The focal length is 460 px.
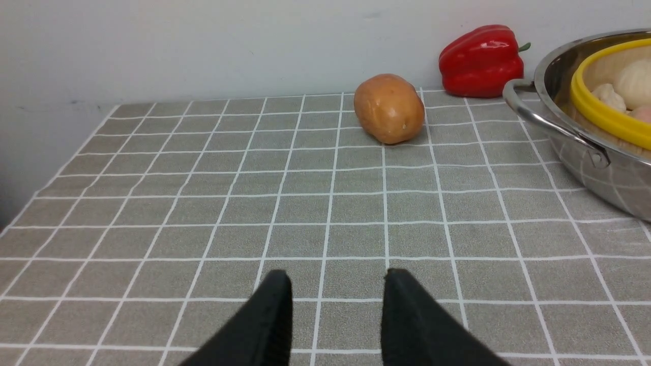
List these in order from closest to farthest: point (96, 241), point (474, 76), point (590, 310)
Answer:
point (590, 310) → point (96, 241) → point (474, 76)

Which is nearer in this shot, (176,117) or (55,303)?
(55,303)

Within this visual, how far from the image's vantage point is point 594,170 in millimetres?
336

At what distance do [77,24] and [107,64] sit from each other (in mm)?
53

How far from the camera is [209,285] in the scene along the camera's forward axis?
0.317m

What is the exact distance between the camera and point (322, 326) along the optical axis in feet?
0.931

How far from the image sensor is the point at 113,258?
0.345 metres

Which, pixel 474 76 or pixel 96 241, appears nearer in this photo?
pixel 96 241

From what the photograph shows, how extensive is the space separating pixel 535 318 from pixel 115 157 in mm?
403

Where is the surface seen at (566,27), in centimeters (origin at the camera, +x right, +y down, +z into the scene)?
(26.7, -18.1, 51.7)

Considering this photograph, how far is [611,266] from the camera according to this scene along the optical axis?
0.306 meters

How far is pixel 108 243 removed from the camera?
36.0 cm

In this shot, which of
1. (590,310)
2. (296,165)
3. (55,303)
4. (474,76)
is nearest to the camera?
(590,310)

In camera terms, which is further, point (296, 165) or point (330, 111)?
point (330, 111)

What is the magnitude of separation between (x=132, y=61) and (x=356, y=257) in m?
0.393

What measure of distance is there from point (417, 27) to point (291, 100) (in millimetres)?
166

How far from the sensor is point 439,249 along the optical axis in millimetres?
330

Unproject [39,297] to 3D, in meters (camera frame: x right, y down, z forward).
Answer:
(-0.199, 0.075, 0.318)

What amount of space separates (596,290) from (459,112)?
25.3 centimetres

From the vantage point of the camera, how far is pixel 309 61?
548 mm

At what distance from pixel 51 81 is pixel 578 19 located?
2.047ft

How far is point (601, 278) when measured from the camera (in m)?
0.299

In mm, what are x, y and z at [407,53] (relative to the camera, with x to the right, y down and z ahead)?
(93, -159, 539)
